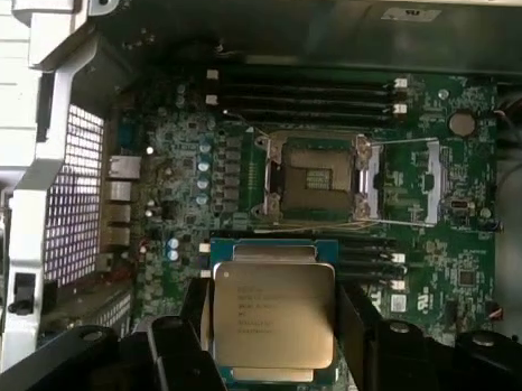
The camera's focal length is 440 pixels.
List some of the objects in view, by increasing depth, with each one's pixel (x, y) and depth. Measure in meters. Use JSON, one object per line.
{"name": "black plastic part", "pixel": [25, 284], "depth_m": 0.211}
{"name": "black plastic part", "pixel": [50, 287], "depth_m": 0.225}
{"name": "black plastic part", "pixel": [47, 80], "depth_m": 0.232}
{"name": "black plastic part", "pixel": [450, 308], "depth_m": 0.348}
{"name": "green motherboard", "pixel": [399, 169], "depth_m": 0.357}
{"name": "blue plastic part", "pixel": [126, 130], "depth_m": 0.360}

